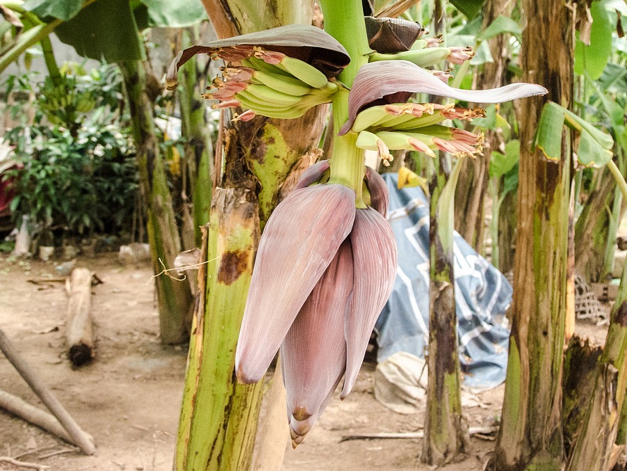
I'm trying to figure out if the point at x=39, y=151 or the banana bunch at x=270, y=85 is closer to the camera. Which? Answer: the banana bunch at x=270, y=85
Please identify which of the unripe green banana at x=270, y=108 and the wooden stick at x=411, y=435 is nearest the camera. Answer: the unripe green banana
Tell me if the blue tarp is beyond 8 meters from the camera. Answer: no
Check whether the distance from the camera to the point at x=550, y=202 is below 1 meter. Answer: no
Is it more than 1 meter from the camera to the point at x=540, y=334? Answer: yes
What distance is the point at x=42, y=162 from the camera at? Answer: roughly 5.61 meters
